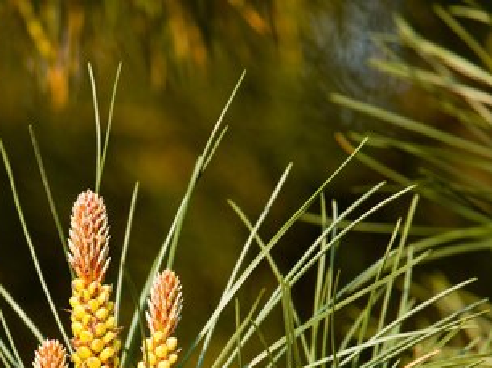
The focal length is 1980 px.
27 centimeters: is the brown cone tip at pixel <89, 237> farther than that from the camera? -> yes
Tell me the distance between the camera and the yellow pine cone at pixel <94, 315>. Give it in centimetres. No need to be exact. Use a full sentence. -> In this image, the depth of the yellow pine cone at pixel <94, 315> is roughly 51 centimeters.
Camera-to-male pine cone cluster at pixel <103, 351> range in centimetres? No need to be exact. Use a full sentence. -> Along the camera's viewing axis, the male pine cone cluster at pixel <103, 351> is 51 centimeters out.
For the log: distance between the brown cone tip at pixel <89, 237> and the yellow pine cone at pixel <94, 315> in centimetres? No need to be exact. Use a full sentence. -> The brown cone tip at pixel <89, 237> and the yellow pine cone at pixel <94, 315> are 2 centimeters apart.
